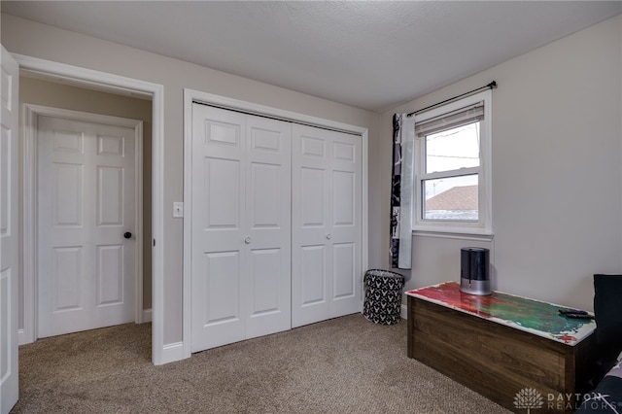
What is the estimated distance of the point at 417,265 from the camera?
2.88 metres

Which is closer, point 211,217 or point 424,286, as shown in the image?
point 211,217

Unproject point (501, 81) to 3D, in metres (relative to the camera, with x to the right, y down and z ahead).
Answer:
(1.49, -0.99, 2.21)

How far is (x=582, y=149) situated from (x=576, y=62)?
568 mm

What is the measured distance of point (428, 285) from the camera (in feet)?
9.10

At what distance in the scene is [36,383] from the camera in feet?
6.04

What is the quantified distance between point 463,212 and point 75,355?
135 inches

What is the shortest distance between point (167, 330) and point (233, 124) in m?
1.73

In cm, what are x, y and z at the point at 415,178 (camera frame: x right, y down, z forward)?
(108, -30, 293)

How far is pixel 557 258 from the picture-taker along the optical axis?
192 cm

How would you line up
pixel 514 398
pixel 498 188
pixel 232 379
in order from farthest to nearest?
pixel 498 188 > pixel 232 379 > pixel 514 398

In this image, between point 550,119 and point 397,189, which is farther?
point 397,189

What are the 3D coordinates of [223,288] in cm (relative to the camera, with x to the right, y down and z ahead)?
(-75, 69, 239)

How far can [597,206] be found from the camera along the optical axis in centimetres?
174

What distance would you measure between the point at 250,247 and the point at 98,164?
172 centimetres

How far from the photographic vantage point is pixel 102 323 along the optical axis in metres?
2.75

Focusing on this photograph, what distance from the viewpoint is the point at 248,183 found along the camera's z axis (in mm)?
2514

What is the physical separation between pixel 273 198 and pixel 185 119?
985 millimetres

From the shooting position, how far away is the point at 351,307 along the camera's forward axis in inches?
124

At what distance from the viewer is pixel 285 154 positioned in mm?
2717

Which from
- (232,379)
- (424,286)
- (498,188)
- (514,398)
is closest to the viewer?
(514,398)

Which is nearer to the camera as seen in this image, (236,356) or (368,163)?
(236,356)

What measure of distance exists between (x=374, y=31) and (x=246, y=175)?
147 cm
